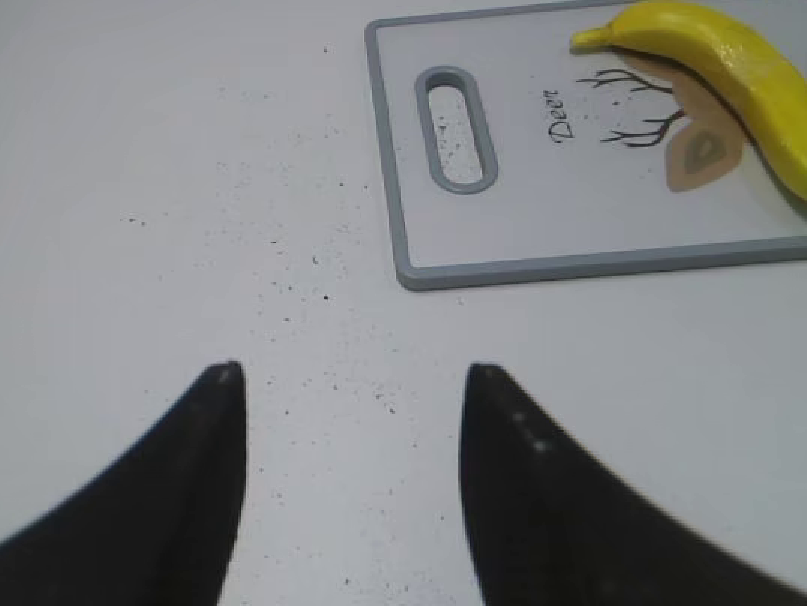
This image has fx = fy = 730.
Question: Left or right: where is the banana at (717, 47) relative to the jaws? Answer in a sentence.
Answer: Aligning the TCP with the banana at (717, 47) requires a shift to the right.

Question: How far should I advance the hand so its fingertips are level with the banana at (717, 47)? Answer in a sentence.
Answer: In the pointing direction, the distance still to close between the jaws and the banana at (717, 47) is 13.9 inches.

